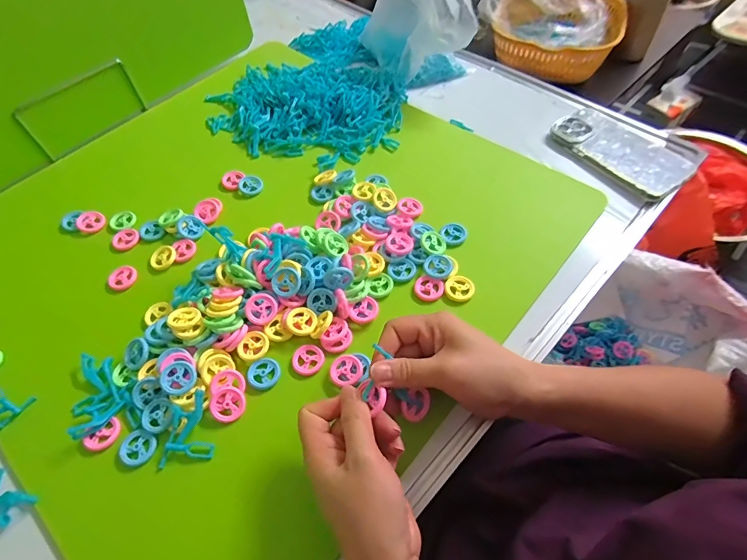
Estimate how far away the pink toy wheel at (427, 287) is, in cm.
44.3
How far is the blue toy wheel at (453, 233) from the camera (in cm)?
48.2
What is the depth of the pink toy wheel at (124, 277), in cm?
46.7
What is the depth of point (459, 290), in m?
0.44
